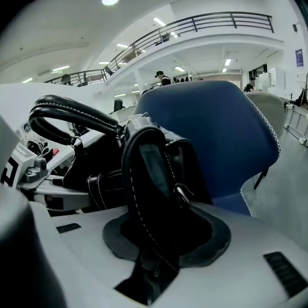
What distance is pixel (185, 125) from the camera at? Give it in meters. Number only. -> 0.199
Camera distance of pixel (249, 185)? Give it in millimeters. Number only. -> 220
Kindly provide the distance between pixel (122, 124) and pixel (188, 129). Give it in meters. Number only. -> 0.281
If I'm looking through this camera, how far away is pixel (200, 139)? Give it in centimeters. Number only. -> 19.9
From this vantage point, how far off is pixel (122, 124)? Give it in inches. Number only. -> 14.6
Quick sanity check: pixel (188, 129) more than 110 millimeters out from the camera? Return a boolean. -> True
